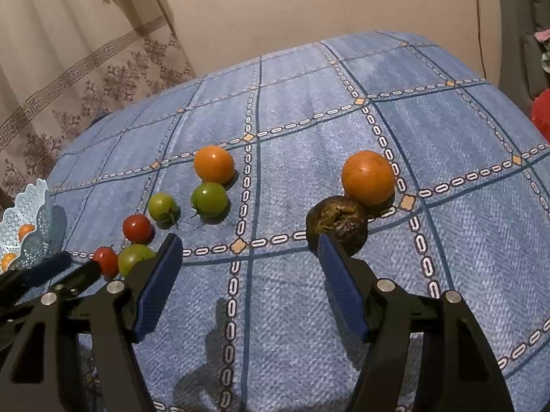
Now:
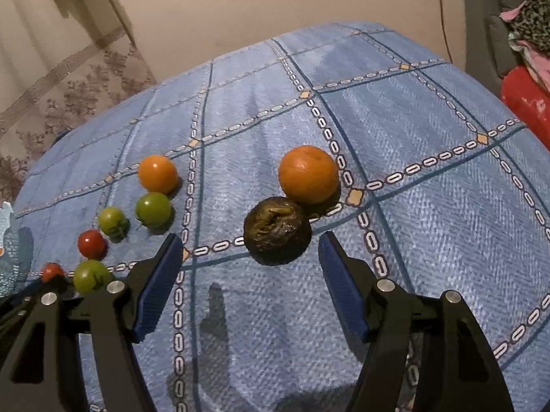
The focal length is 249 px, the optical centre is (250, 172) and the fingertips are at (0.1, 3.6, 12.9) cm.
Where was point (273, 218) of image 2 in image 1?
[339, 216]
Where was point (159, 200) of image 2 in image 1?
[217, 190]
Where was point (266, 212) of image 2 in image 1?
[333, 210]
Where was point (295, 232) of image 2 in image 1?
[358, 229]
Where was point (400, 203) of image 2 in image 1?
[446, 212]
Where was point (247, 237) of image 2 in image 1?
[310, 232]
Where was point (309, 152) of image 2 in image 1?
[373, 157]
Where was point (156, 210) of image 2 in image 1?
[213, 200]
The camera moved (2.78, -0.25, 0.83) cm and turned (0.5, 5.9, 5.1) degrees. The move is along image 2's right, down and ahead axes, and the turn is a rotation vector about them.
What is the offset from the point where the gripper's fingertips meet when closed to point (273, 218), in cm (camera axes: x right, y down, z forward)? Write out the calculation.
Same point in image 1: (339, 216)
Lens distortion: too large to triangulate
Depth by eye ≈ 13.9 cm
Right of the camera = (x − centre x) × depth ÷ focal length = (273 − 250) × 13.9 ÷ 249 = 1.3 cm
Down from the camera = (y − centre y) × depth ÷ focal length = (218 − 172) × 13.9 ÷ 249 = 2.6 cm
From the fingertips = (right, down, depth) − fingertips = (1.3, 2.6, 13.9) − (0.1, 3.6, 12.9) = (1.2, -1.0, 1.0) cm
Between the fingers? maybe
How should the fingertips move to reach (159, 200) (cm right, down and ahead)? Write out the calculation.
Same point in image 1: (217, 190)
Lens distortion: too large to triangulate
Depth by eye ≈ 19.0 cm
Right of the camera ≈ -7.3 cm
Down from the camera ≈ 2.2 cm
From the fingertips = (right, down, depth) − fingertips = (-7.3, 2.2, 19.0) − (0.1, 3.6, 12.9) = (-7.4, -1.4, 6.1) cm
Between the fingers? no
